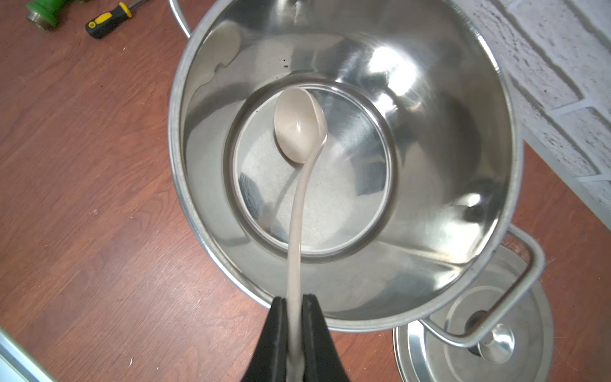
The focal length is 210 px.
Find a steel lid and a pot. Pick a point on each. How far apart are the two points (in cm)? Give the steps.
Steel lid: at (512, 356), depth ≈ 31.5 cm
Pot: at (414, 188), depth ≈ 27.4 cm
Offset in the image plane ≈ 28.4 cm
Depth offset = 31.5 - 27.4 = 4.1 cm
Total distance = sqrt(offset in the image plane^2 + depth offset^2) = sqrt(28.4^2 + 4.1^2) = 28.7 cm
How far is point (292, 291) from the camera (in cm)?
8.8
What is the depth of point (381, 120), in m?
0.31
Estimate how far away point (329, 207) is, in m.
0.31
